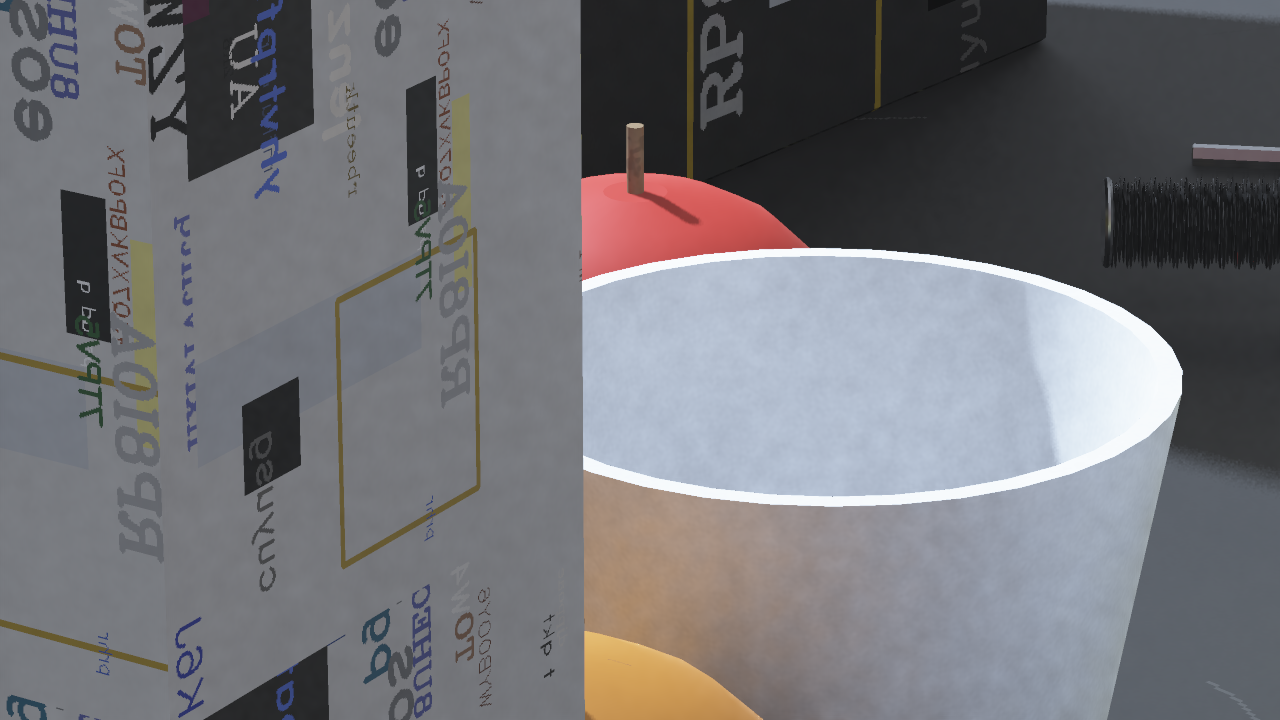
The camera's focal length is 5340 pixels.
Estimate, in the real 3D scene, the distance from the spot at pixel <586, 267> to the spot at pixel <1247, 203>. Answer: 17.2 cm
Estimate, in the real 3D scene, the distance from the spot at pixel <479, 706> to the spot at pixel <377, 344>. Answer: 4.4 cm
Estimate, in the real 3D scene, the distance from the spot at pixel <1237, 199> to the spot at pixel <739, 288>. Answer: 20.8 cm
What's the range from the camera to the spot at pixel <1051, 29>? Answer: 105.1 cm
